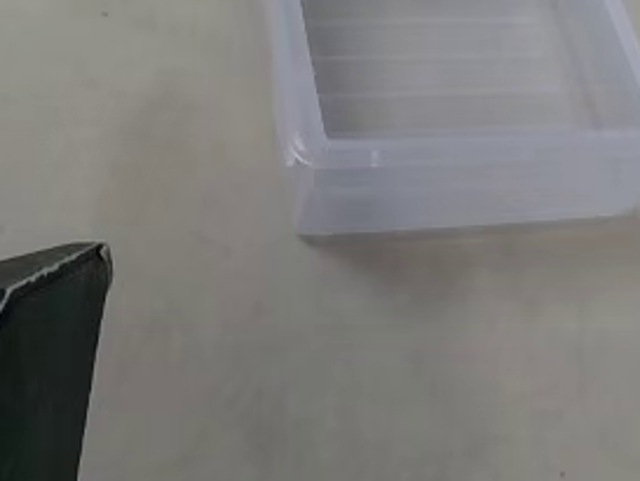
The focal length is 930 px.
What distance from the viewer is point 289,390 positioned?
20.1cm

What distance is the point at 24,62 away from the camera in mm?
234

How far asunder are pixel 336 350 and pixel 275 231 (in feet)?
0.11

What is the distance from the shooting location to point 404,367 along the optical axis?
20.8 centimetres

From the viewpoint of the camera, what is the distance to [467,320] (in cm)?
21.7

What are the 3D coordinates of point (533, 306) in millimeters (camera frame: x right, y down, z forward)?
(50, 15, 221)

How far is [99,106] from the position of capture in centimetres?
23.1

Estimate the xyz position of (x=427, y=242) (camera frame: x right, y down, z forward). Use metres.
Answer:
(0.026, 0.000, 0.227)

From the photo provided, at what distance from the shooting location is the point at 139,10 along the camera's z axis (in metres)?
0.25

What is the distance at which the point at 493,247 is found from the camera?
0.23 metres

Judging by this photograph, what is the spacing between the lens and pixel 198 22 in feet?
0.82

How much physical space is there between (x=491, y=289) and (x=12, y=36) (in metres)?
0.14

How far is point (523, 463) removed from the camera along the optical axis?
19.8cm

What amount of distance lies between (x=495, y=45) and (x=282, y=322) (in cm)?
11.0

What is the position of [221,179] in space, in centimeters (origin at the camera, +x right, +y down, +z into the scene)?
(-2.4, -1.5, 22.6)
